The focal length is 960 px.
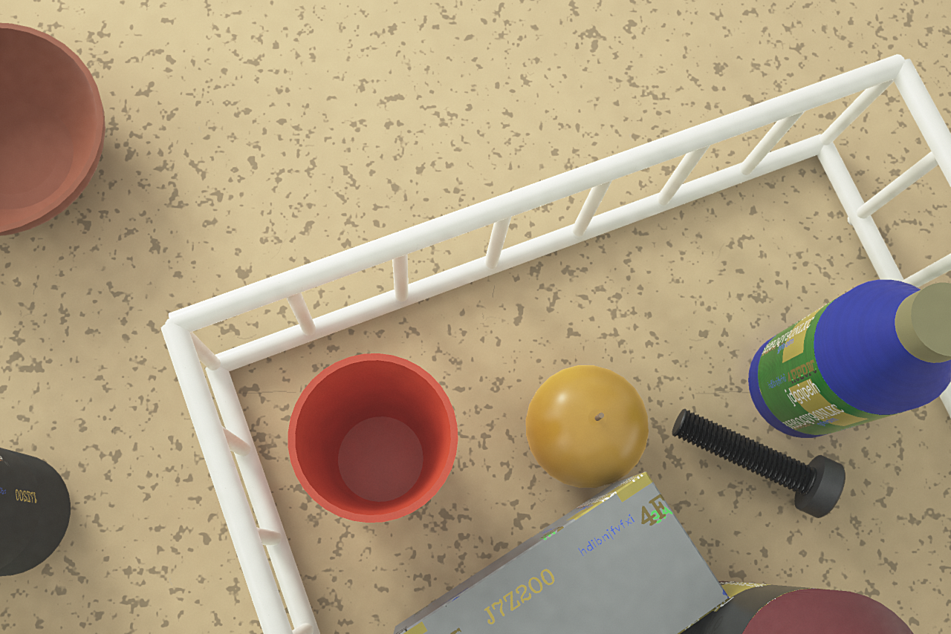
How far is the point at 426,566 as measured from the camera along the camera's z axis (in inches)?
19.06

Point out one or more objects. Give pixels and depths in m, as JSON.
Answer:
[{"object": "bottle", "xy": [856, 359], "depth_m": 0.408}, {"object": "cup", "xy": [372, 438], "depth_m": 0.494}]

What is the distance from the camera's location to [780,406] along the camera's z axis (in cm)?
48.6

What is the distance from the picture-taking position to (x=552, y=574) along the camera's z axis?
0.42m

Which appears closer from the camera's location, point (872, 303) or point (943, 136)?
point (872, 303)

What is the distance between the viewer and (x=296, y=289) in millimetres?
412

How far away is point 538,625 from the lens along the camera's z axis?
1.345 ft

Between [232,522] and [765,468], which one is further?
[765,468]

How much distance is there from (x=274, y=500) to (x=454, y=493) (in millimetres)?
91

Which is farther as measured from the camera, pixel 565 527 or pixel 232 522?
pixel 565 527

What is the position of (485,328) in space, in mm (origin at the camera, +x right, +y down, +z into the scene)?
(5, 6, 516)

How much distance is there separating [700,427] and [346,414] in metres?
0.18

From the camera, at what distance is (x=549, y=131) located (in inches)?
21.51

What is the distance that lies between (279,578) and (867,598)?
0.874 ft

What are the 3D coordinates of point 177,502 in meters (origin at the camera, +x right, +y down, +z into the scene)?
(-0.151, 0.094, 0.484)

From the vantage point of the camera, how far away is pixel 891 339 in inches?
15.49

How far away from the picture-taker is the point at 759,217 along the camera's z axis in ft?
1.78

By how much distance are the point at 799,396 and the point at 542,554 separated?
0.488 feet
